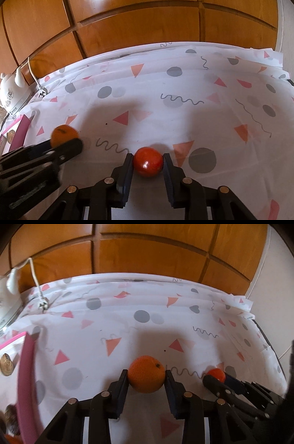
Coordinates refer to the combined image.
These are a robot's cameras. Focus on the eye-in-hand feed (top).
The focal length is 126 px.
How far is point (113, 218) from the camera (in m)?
0.090
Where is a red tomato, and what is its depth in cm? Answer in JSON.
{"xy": [148, 161], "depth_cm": 10.5}
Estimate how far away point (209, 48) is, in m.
0.274
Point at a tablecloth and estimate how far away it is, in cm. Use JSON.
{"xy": [191, 114], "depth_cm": 16.2}
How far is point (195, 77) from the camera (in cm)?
20.7
